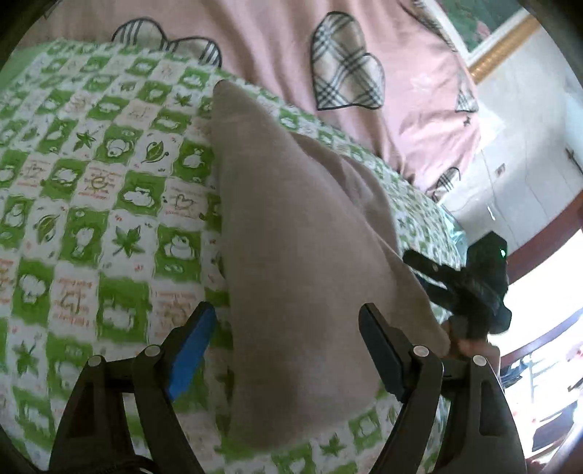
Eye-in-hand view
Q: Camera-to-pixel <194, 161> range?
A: 7.4 inches
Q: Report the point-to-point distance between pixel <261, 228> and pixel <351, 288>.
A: 3.2 inches
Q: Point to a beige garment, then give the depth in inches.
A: <306, 255>, 5.8 inches
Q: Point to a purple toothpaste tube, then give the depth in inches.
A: Can't see any purple toothpaste tube
